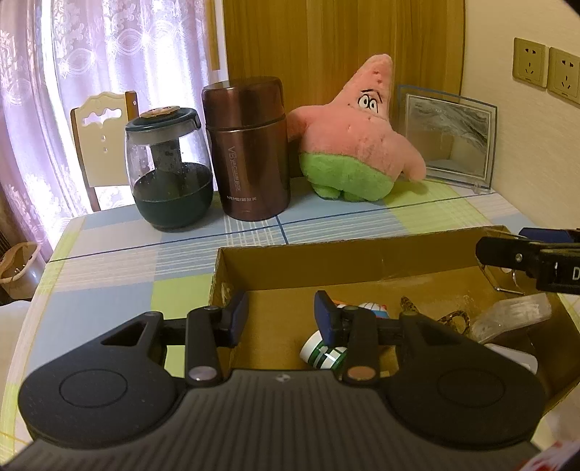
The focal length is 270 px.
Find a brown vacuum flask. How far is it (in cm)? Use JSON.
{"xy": [250, 152], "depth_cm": 33.7}
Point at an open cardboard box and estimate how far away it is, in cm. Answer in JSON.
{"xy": [326, 254], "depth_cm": 25.6}
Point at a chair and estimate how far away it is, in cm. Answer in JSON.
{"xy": [102, 134], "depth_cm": 84.0}
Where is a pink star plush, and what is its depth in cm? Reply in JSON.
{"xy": [359, 141], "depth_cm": 33.9}
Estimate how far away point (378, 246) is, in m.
0.254
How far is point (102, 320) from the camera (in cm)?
24.4
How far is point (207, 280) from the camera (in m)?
0.300
